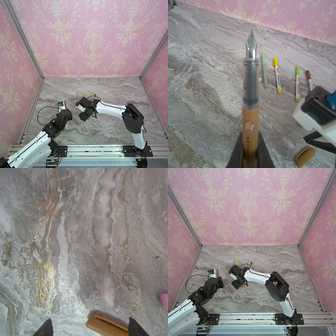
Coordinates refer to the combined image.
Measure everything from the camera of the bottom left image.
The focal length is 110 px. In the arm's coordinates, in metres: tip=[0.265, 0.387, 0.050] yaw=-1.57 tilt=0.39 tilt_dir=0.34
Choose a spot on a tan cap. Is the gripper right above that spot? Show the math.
Tan cap: at (108, 330)
Going straight down, the gripper lands at: (92, 304)
Offset right in the image: about 0.018 m
Offset up in the image: about -0.023 m
Image right, in the arm's axes = (cos(yaw), sin(yaw)) = (cos(-1.57), sin(-1.57)) = (0.001, -1.000)
Image up, in the arm's axes = (-sin(yaw), cos(yaw)) = (1.000, 0.001)
Move = offset right * image right + offset up * image up = 0.018 * (0.001, -1.000) + (-0.023) * (1.000, 0.001) = (-0.023, -0.018) m
Goal = tip + move = (0.265, 0.387) + (-0.023, -0.018) = (0.242, 0.369) m
Distance to move = sqrt((-0.023)^2 + (-0.018)^2) = 0.029 m
Lined up (within 0.02 m)? 0.029 >= 0.02, so no
